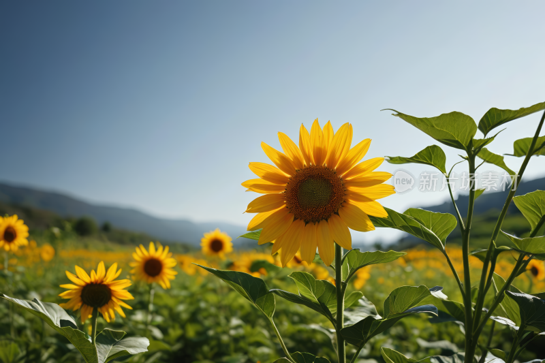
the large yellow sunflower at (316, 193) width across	180 millimeters
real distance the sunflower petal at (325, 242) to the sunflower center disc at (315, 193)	64 millimeters
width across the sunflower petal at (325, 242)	21 millimeters
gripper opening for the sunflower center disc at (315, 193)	73 millimeters
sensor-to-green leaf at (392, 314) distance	418 millimeters
